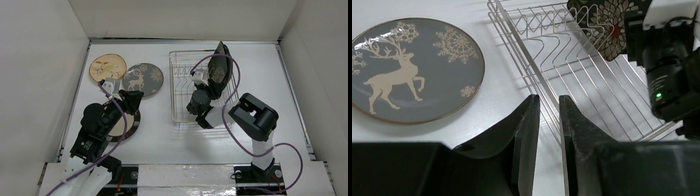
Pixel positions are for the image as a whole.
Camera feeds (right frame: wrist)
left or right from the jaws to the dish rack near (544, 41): left
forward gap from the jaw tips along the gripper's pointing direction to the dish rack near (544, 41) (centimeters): 32.3
